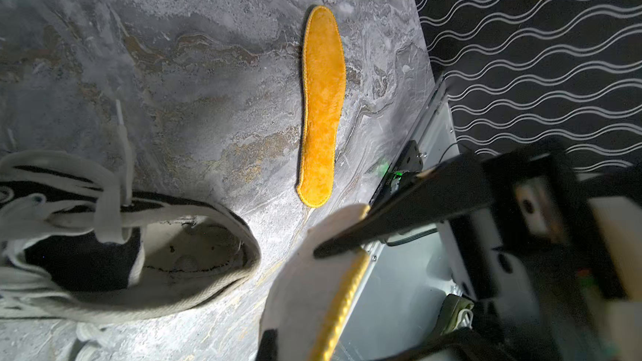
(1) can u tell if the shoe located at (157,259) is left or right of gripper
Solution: Left.
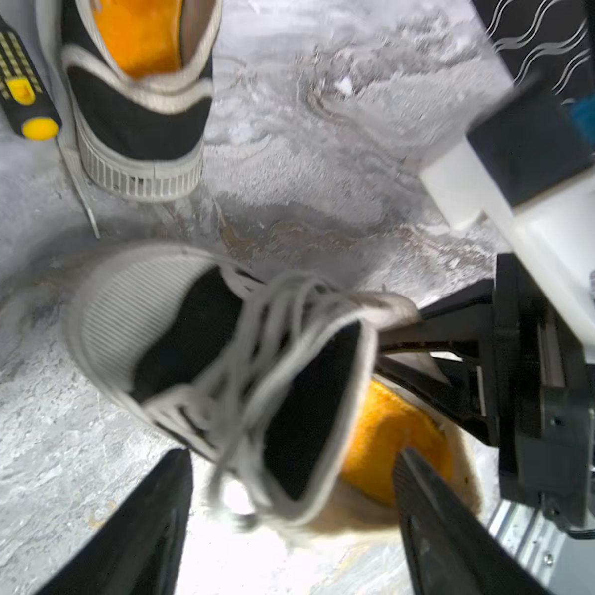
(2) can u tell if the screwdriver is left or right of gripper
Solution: Left.
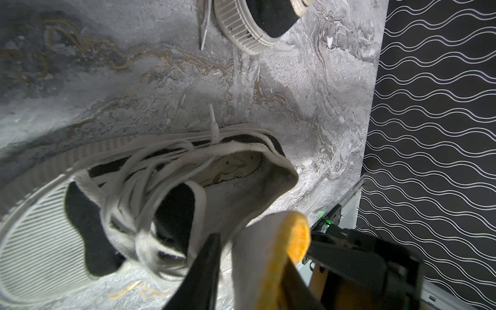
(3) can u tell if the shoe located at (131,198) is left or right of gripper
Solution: Left.
